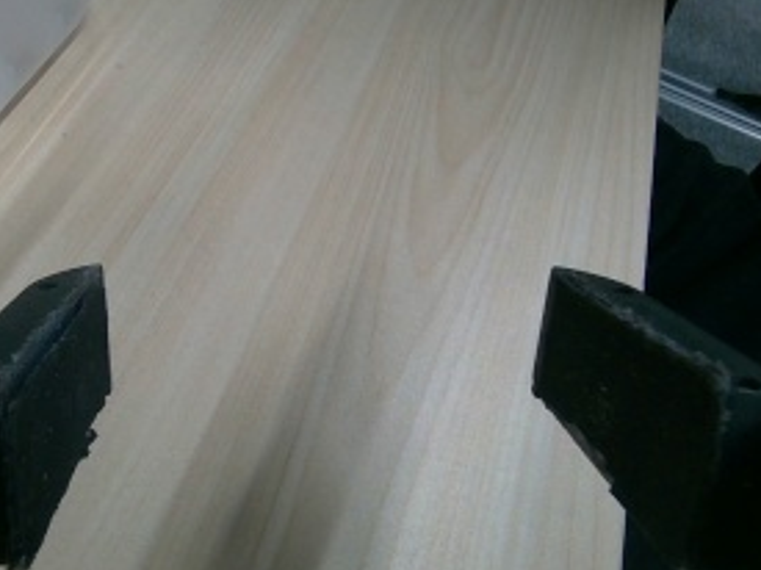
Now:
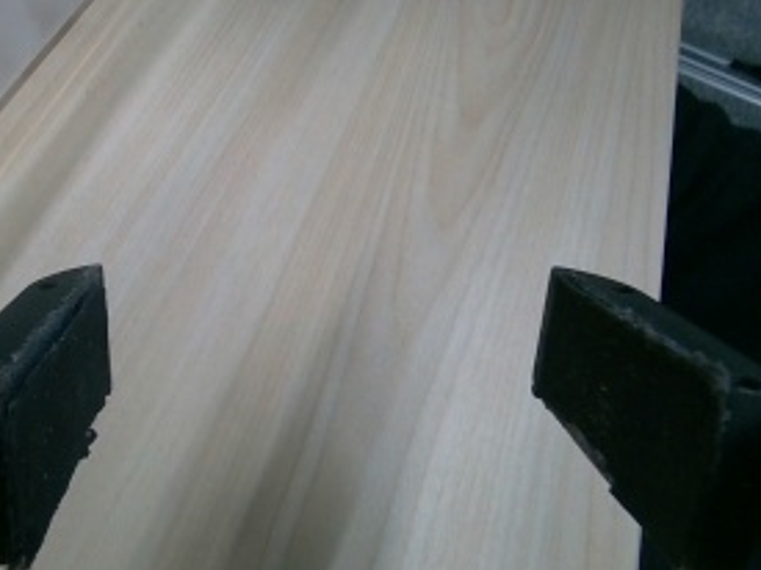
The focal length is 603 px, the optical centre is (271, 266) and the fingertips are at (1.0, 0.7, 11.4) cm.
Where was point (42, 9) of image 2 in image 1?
[18, 53]
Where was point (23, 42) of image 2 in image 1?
out of view
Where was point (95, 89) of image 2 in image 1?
[71, 132]
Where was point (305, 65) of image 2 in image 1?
[285, 108]
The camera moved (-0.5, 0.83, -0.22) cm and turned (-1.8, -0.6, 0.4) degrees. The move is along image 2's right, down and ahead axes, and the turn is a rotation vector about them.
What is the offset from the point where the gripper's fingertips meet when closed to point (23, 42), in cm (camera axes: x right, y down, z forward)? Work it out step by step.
In image 1: out of view, so can't triangulate
Depth: about 16.8 cm
Right of the camera = (x - centre x) * depth / focal length = (23 - 271) * 16.8 / 603 = -6.9 cm
Down from the camera = (y - centre y) * depth / focal length = (42 - 266) * 16.8 / 603 = -6.2 cm
From the fingertips = (right, down, depth) - fingertips = (-6.9, -6.2, 16.8) - (1.0, 0.7, 11.4) = (-7.9, -6.9, 5.4) cm
Would closing now pinch that exact spot? no
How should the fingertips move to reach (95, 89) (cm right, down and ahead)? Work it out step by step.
In image 1: (71, 132)
Lens distortion: small
With the camera's turn undone = (71, 132) rotated by (1.8, 0.6, -0.4) degrees = (76, 114)
Disparity in y = 114 - 89 = 25 px
Pixels from centre = 114 - 266 = -152 px
Depth = (focal length * move down - pixels from centre * move ahead) / disparity = (603 * 0.83 - (-152) * (-0.22)) / 25 = (500.49 - 33.44) / 25 = 467.05 / 25 = 18.7 cm
Right of the camera = (x - centre x) * depth / focal length = (95 - 271) * 18.7 / 603 = -5.5 cm
Down from the camera = (y - centre y) * depth / focal length = (89 - 266) * 18.7 / 603 = -5.5 cm
From the fingertips = (right, down, depth) - fingertips = (-5.5, -5.5, 18.7) - (1.0, 0.7, 11.4) = (-6.5, -6.2, 7.3) cm
Would closing now pinch that exact spot? no
